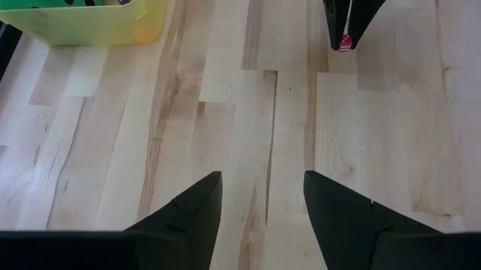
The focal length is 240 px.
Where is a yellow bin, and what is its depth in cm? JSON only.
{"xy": [128, 23], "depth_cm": 27.2}
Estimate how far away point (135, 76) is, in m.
0.297
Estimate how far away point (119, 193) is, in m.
0.254
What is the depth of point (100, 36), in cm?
29.8
